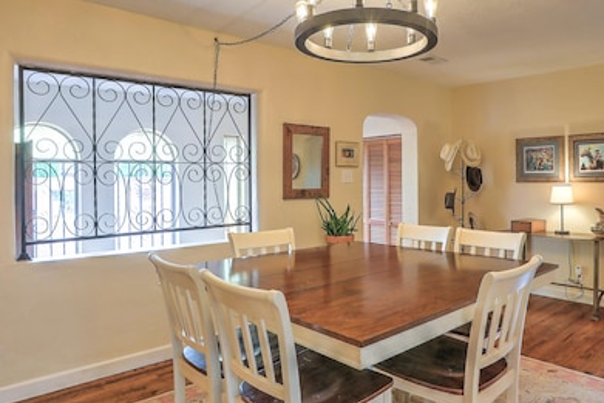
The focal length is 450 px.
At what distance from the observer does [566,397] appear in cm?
250

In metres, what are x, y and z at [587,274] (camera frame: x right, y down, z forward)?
(2.94, 0.75, 4.28)

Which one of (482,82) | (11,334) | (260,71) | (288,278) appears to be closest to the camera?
(288,278)

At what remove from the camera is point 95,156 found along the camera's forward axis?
3247 millimetres

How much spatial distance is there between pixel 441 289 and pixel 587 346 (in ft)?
7.62

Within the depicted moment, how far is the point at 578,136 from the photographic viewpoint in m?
4.23

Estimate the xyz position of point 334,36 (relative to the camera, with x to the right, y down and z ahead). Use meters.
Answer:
(0.27, -1.33, 3.50)

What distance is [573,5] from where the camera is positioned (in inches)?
105

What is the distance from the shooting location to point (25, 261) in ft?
9.67

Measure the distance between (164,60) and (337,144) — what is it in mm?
1680

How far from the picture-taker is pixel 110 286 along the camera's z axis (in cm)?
322

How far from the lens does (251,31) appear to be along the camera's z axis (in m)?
3.45

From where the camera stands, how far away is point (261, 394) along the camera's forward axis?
1.64 metres

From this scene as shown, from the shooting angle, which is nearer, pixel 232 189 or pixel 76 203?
pixel 76 203

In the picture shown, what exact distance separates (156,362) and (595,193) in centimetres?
425

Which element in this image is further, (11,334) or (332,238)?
(332,238)

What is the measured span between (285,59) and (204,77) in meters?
0.77

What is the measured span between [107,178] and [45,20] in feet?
3.82

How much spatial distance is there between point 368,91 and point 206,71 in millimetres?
1715

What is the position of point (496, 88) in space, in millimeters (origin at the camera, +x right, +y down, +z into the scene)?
(2275, -1317, 4893)

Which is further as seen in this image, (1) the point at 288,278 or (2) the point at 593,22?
(2) the point at 593,22

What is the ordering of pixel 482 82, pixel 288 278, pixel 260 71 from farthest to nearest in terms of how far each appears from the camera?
pixel 482 82 → pixel 260 71 → pixel 288 278

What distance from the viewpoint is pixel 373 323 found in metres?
1.40
